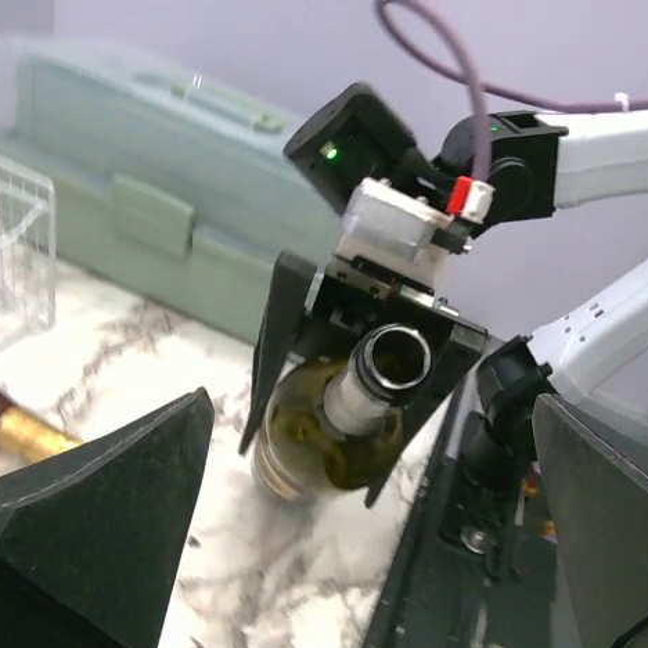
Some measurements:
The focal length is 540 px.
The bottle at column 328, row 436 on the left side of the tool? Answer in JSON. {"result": true}
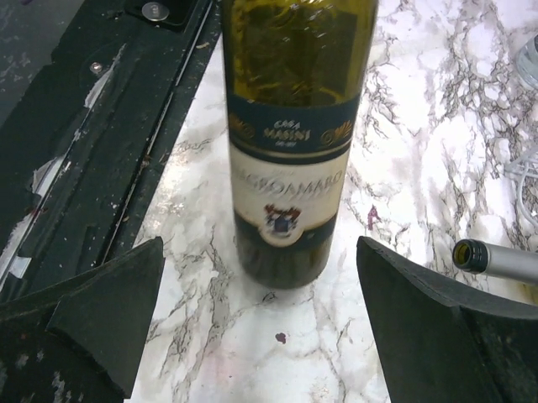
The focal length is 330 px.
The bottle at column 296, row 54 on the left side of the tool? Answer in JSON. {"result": false}
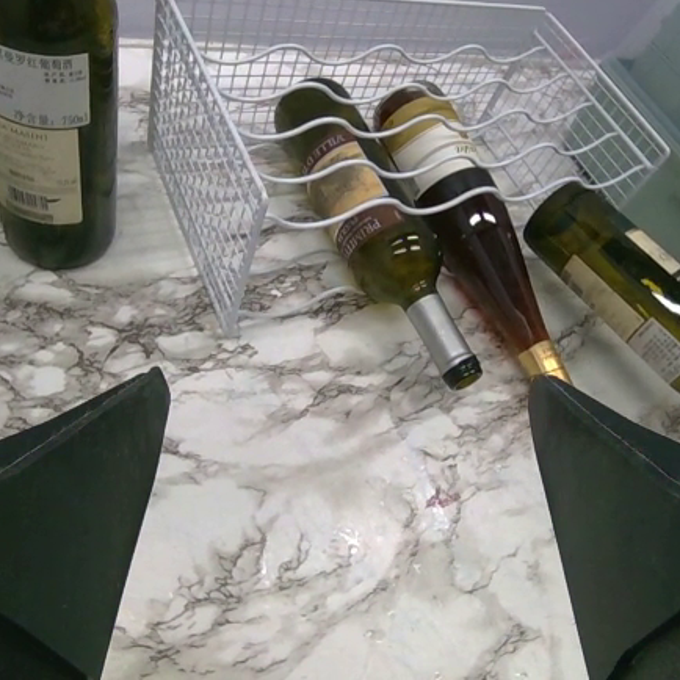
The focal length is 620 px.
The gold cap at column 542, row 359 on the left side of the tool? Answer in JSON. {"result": false}
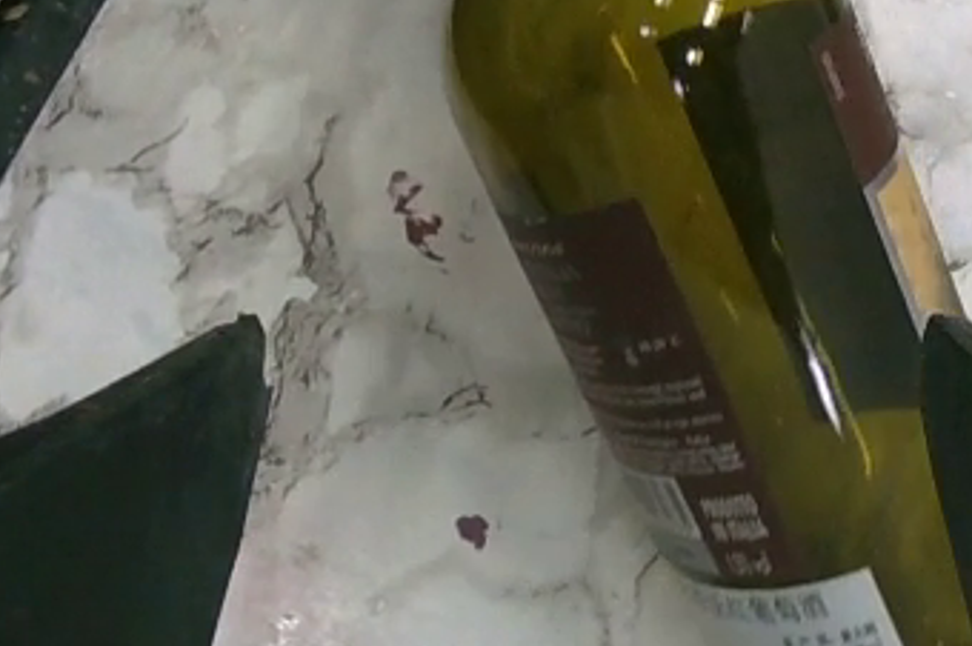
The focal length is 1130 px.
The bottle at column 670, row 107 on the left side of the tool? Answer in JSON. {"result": false}
